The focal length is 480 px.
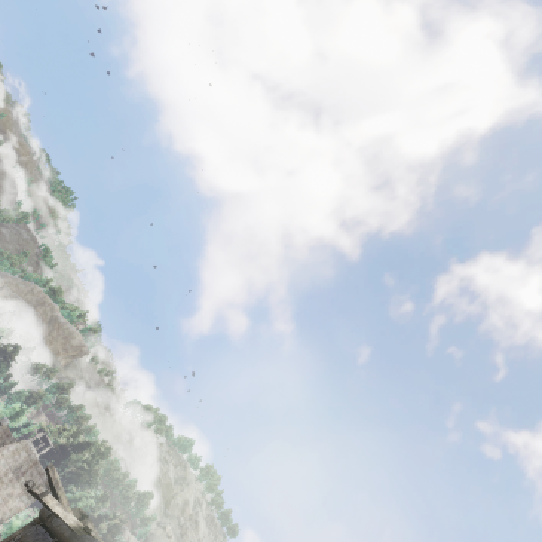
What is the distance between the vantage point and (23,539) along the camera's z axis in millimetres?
9126

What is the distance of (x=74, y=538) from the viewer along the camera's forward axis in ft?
22.3

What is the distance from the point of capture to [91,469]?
72.8 meters

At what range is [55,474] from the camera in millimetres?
9263
